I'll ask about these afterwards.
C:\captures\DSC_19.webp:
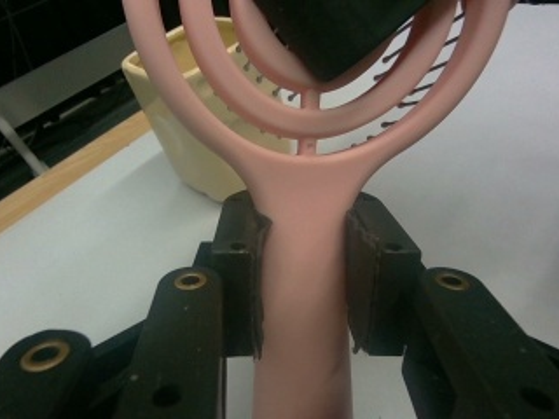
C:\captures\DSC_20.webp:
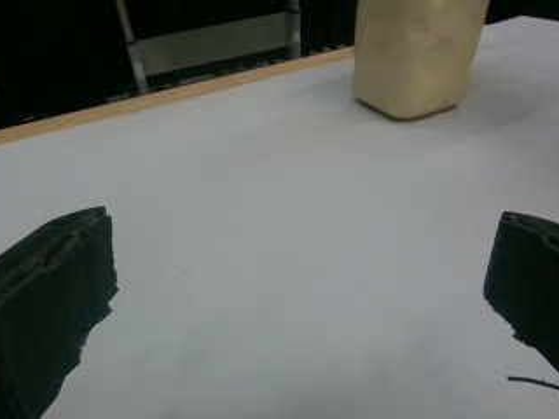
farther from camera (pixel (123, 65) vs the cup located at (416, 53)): pixel (123, 65)
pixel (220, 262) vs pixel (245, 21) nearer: pixel (220, 262)
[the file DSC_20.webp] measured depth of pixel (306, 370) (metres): 0.164
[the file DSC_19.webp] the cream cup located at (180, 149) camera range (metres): 0.275
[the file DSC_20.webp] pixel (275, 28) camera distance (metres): 1.768
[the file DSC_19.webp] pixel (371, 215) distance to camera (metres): 0.087
